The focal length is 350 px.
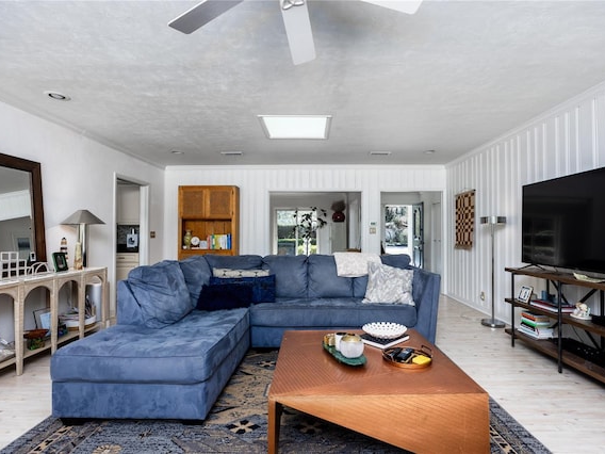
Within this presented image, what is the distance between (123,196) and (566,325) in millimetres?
6783

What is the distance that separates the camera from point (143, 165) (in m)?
5.85

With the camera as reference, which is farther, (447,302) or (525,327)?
(447,302)

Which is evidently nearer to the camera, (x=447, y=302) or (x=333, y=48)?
(x=333, y=48)

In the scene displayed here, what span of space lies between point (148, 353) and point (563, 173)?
3.88 meters

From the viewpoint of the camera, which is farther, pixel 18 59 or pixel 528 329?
pixel 528 329

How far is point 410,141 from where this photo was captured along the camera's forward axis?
4.70 m

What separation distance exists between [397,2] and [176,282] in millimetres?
2596

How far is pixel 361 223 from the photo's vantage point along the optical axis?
260 inches

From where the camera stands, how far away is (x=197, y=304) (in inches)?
133

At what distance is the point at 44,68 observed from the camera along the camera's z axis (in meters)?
2.67

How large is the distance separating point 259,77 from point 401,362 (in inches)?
92.6

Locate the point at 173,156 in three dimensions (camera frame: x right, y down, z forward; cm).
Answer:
(-211, -116, 570)

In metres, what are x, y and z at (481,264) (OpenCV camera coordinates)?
(2.61, 0.55, 4.94)

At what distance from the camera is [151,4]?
75.7 inches

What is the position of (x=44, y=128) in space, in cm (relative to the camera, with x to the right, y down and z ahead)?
(-272, -104, 372)

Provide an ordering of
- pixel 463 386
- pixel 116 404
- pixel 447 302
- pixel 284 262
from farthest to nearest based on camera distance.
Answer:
1. pixel 447 302
2. pixel 284 262
3. pixel 116 404
4. pixel 463 386

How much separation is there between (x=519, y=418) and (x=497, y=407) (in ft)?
0.45

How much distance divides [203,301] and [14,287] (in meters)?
1.50

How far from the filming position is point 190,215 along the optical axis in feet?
20.7

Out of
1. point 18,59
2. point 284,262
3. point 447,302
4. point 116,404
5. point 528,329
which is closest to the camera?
point 116,404

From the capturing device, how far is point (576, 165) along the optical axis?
313 centimetres

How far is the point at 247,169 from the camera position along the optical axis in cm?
659
